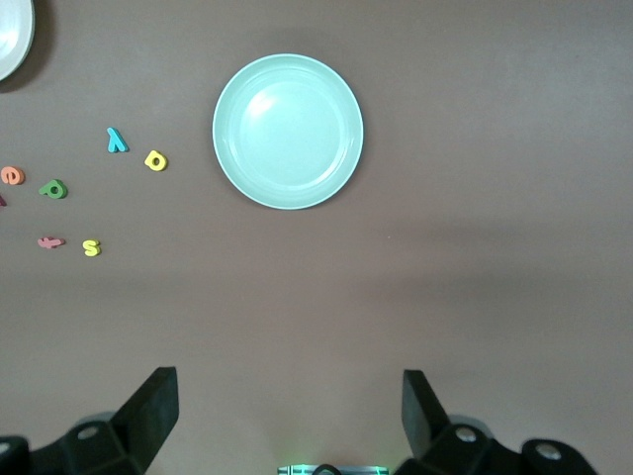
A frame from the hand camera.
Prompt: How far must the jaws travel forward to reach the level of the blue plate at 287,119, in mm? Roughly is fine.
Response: 379

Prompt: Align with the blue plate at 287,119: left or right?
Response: left

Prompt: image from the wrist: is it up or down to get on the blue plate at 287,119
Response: up

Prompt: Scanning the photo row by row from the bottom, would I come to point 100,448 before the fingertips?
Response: yes

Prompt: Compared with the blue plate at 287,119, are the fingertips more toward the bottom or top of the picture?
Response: bottom

